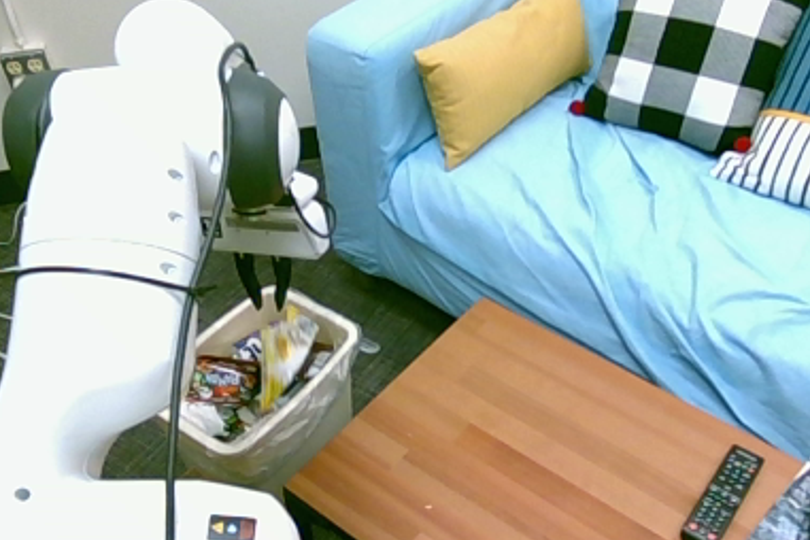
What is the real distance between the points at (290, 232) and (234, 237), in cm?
9.0
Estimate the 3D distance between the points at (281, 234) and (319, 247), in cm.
5.8
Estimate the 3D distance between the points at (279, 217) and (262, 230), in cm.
4.5
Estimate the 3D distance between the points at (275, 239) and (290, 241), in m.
0.023
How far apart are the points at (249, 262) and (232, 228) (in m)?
0.058
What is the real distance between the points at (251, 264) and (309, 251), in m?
0.104
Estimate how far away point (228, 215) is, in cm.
116.1
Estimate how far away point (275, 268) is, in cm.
119.4
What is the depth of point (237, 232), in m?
1.172
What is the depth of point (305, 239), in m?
1.142
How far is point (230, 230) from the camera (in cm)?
117.3
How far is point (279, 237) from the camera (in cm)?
115.4
